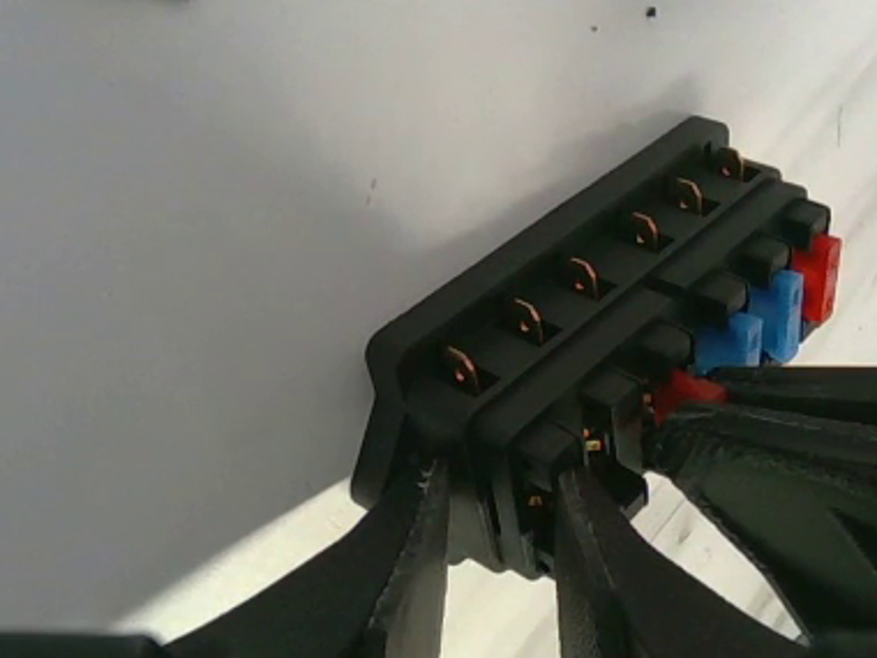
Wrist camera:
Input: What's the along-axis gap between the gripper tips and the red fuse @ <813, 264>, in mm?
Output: 48 mm
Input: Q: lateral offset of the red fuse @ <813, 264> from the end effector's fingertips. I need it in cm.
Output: Right: 6.9 cm
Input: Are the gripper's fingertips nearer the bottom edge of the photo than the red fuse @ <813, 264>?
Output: Yes
